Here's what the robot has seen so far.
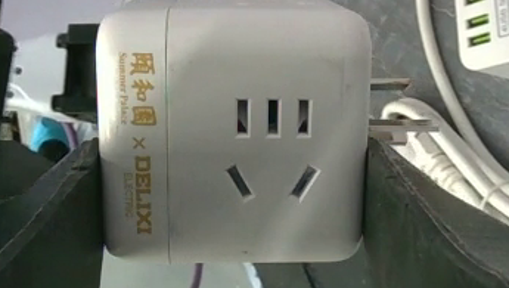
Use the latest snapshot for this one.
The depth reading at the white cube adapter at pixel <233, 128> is 13.2 cm.
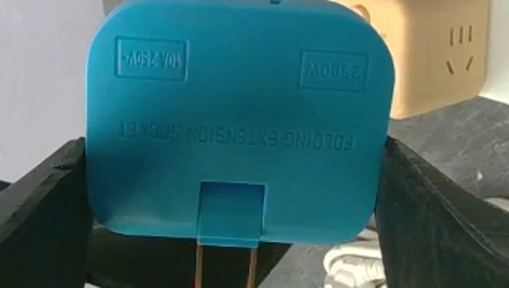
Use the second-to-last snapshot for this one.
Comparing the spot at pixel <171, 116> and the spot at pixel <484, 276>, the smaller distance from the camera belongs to the spot at pixel <484, 276>.
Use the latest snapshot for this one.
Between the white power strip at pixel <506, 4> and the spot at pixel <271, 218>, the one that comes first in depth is the spot at pixel <271, 218>.
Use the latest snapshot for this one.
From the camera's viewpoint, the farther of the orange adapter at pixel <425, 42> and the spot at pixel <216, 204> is the orange adapter at pixel <425, 42>.
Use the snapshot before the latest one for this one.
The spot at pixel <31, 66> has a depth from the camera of 45.9 cm.
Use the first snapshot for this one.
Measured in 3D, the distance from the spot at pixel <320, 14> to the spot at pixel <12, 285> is 7.9 cm.
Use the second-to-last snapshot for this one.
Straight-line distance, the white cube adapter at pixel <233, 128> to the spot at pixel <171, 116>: 1.3 cm.
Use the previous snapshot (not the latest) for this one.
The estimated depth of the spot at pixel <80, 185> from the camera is 11.5 cm.
